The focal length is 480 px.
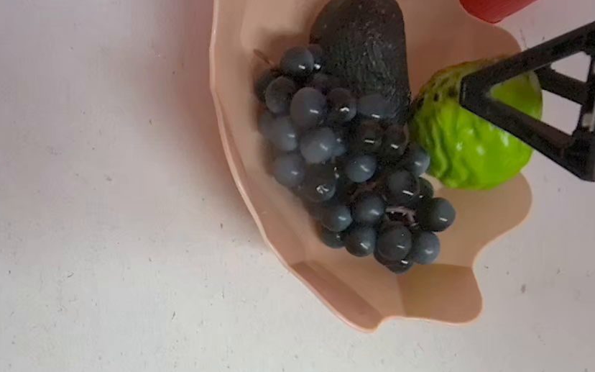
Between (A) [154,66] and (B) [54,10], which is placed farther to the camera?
(A) [154,66]

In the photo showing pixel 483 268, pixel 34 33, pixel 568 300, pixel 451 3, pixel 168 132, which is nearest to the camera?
pixel 34 33

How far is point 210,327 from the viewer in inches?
10.43

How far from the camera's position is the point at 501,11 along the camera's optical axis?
0.487 meters

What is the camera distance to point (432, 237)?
28.5 centimetres

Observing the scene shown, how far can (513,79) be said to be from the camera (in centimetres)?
29.9

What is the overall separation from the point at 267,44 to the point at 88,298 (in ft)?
0.565

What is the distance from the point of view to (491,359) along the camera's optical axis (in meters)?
0.426

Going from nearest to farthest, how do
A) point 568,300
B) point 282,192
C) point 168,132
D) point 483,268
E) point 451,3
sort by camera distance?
1. point 168,132
2. point 282,192
3. point 451,3
4. point 483,268
5. point 568,300

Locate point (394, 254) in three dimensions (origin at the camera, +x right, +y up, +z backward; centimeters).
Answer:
(5.0, -3.7, -27.8)

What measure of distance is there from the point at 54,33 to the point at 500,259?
391mm

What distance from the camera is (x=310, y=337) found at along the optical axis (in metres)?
0.309

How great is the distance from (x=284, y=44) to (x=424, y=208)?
12.4cm

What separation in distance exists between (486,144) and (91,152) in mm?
220

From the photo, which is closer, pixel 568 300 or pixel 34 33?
pixel 34 33

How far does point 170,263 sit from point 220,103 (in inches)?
3.35

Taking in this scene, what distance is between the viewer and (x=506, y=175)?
316 millimetres

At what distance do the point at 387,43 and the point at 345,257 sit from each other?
11.6cm

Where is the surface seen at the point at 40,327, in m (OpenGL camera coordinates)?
(-0.123, -0.062, -0.206)

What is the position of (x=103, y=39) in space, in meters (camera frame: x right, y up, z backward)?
(-0.105, 0.072, -0.258)

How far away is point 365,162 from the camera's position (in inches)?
10.82

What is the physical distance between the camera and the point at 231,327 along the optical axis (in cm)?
27.3

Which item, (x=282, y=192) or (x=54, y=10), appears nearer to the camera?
(x=54, y=10)
